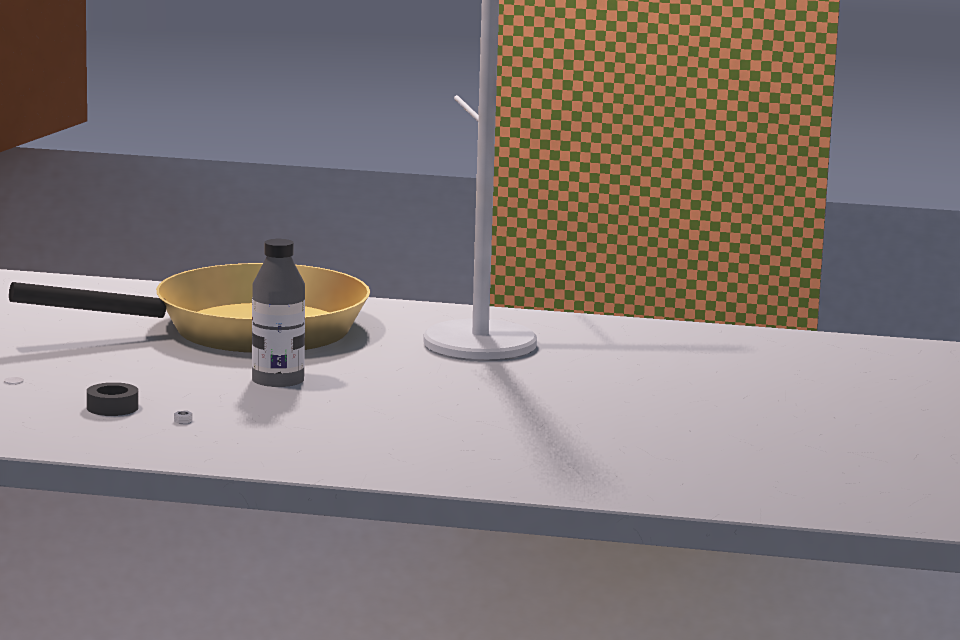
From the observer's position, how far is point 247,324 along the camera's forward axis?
2736 mm

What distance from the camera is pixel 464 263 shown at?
20.654 ft

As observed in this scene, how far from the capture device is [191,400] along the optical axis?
2596 millimetres

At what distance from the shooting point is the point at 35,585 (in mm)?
4185

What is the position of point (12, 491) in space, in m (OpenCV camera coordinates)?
(-0.853, 0.313, 4.616)

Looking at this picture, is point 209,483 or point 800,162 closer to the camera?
point 209,483

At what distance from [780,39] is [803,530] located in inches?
91.62

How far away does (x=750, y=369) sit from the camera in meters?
2.759

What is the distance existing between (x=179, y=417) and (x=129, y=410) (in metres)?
0.060

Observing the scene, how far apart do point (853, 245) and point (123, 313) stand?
404.9 centimetres

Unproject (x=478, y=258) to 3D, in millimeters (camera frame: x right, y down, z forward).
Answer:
(-2, -68, 2782)

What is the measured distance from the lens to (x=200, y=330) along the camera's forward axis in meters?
2.767

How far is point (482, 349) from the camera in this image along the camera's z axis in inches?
108.52

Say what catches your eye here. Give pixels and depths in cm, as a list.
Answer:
- pan [218,299]: 292.9 cm

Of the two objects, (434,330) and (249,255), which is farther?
(249,255)

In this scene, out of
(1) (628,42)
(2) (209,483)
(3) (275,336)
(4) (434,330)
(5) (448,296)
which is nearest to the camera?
(2) (209,483)

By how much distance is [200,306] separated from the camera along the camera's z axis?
2909 mm

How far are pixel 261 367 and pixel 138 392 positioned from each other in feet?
0.482
